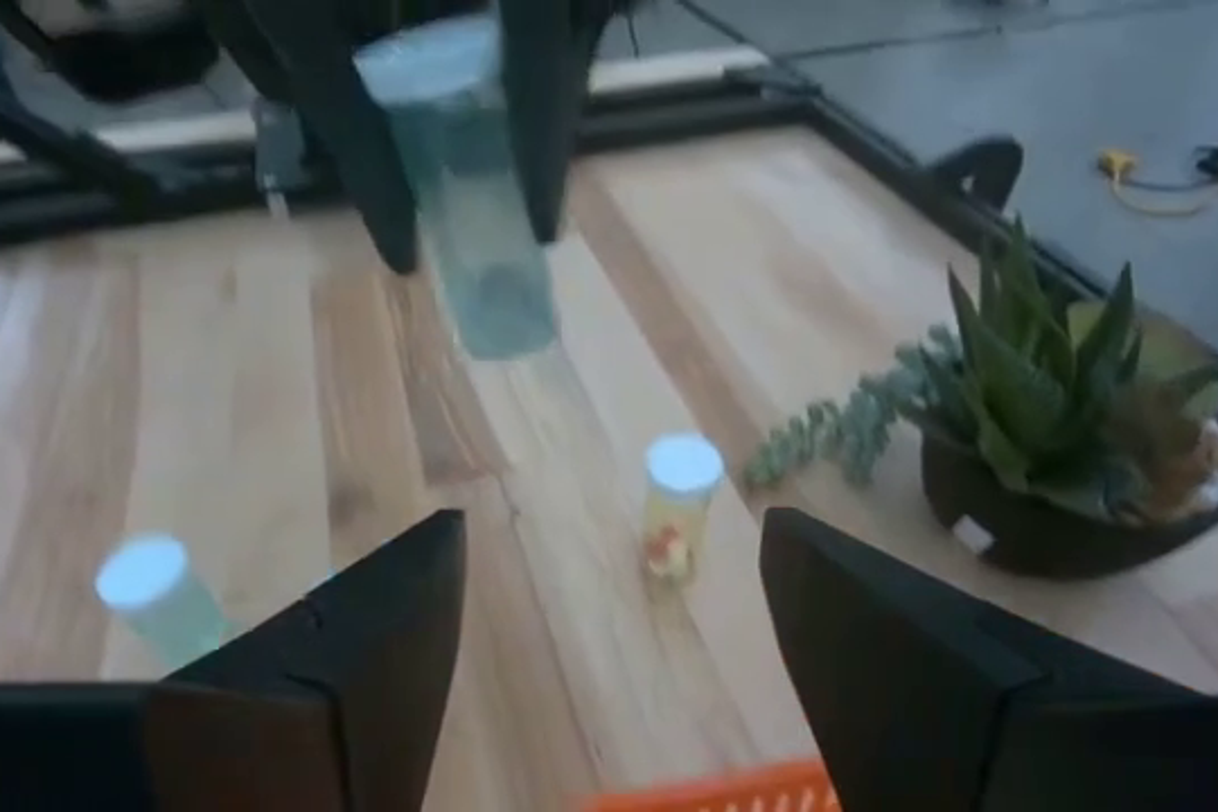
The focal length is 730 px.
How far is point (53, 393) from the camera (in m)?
0.38
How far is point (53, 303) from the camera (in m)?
0.44
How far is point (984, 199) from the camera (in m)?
0.50
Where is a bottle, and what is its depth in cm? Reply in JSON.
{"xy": [686, 463], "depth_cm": 25.4}
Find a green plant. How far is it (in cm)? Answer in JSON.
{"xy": [1072, 393], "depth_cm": 23.0}
